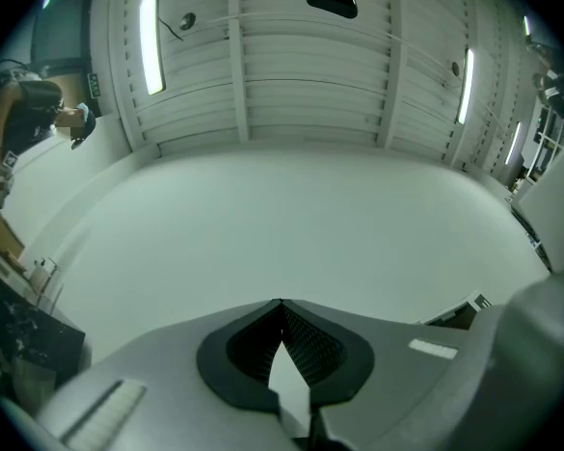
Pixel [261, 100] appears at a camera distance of 138.5cm.
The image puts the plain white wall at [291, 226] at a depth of 51.7cm.
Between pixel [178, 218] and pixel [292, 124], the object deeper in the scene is pixel [292, 124].
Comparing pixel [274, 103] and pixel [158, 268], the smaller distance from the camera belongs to pixel [158, 268].
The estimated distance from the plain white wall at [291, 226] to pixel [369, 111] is 211.2cm.
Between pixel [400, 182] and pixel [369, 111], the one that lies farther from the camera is pixel [369, 111].
